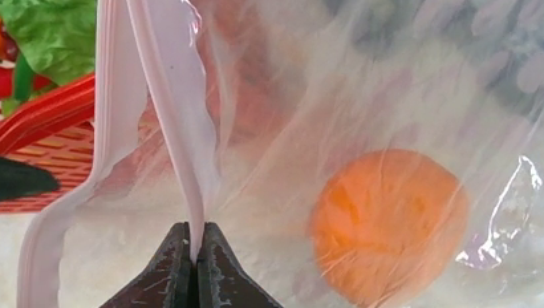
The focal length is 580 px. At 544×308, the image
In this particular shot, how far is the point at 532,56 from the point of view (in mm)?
358

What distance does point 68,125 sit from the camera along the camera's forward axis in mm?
265

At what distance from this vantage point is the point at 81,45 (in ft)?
1.059

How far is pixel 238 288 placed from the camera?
3.91 inches

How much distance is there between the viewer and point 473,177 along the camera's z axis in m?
0.369

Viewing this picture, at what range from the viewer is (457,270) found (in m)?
0.385

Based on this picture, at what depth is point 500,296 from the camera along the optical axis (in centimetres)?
39.0

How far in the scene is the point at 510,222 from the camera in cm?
38.3

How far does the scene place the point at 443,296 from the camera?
0.394m
